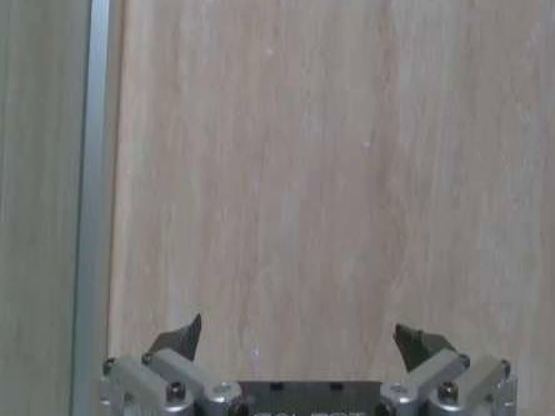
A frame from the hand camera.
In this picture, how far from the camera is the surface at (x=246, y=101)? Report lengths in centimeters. Approximately 54.3 centimeters.
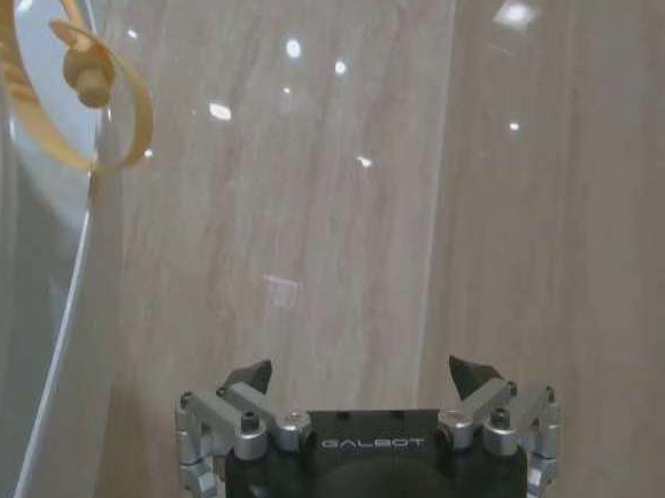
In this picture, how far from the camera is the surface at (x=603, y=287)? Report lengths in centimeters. Approximately 28.8 centimeters.
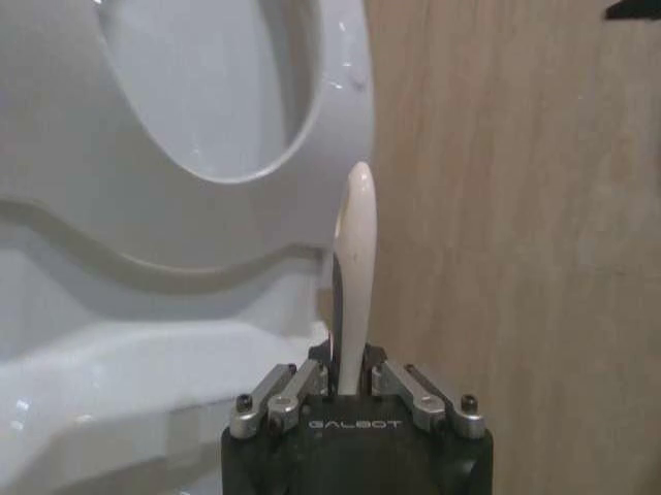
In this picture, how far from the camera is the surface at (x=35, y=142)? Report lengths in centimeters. Approximately 19.1 centimeters.
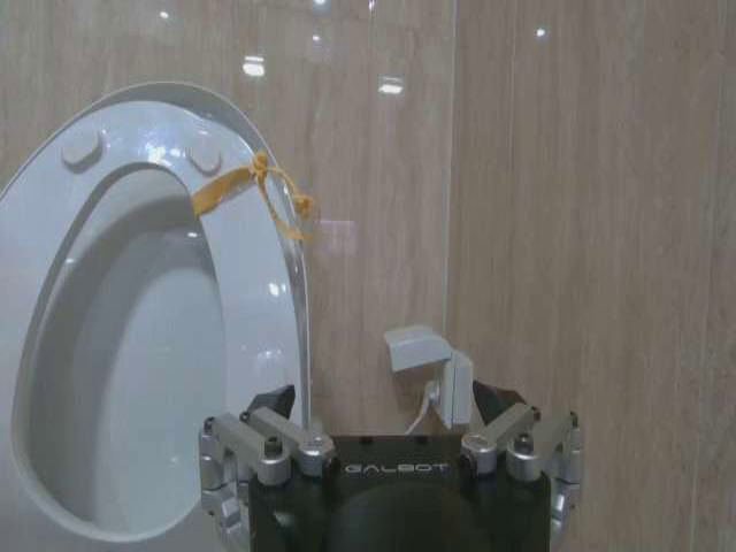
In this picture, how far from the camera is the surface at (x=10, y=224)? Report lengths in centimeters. Approximately 38.6 centimeters.
